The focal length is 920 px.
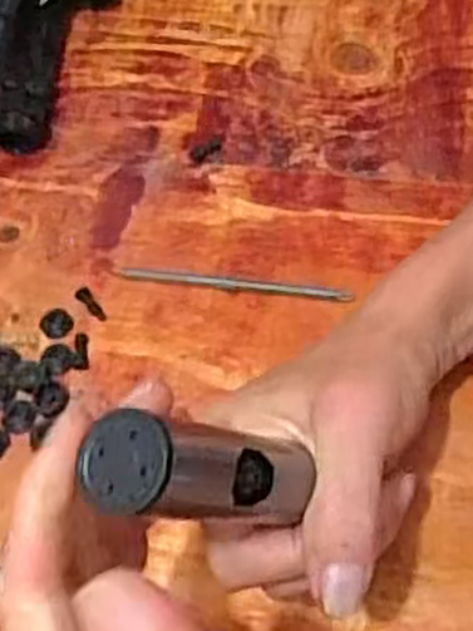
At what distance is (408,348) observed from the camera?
1.117 ft

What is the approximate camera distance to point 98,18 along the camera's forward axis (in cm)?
54.9

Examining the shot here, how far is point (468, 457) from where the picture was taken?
39.1cm

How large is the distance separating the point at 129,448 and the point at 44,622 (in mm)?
46

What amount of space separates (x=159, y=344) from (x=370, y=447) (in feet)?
0.520

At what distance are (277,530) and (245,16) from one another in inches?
13.36

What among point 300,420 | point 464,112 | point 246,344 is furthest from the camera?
point 464,112

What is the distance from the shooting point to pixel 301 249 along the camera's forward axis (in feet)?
1.489

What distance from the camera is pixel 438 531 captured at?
380 mm

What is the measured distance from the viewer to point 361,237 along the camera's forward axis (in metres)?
0.454

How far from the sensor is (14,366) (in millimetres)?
437

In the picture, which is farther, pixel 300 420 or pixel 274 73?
pixel 274 73

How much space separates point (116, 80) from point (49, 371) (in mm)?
185

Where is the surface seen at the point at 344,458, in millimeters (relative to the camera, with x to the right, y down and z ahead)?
(35, 45, 301)

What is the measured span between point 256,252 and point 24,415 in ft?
0.421

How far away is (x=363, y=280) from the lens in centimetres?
44.3

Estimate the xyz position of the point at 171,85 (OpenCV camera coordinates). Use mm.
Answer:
(-37, -131, 522)

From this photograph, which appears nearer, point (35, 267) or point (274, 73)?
point (35, 267)

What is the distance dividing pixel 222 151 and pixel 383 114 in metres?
0.090

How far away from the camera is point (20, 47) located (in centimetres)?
50.9

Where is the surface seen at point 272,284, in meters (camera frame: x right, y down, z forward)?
(0.018, -0.016, 0.445)

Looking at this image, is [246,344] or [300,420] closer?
[300,420]

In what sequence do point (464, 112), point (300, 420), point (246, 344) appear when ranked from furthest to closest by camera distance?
point (464, 112) → point (246, 344) → point (300, 420)
